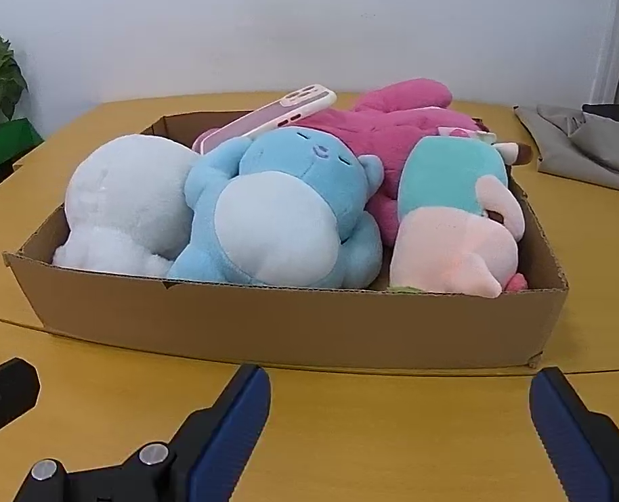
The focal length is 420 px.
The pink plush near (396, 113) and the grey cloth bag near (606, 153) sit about 41cm from each other.
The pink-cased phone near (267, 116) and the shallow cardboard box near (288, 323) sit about 23cm from each other.
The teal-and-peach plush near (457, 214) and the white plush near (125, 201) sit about 26cm from each other.
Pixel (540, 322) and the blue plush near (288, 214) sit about 19cm from each other.
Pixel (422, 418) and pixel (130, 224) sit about 27cm from each other.
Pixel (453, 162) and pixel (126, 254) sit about 27cm from each other.
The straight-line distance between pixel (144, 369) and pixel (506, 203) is 31cm.
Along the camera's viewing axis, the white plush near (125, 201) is 32cm out.
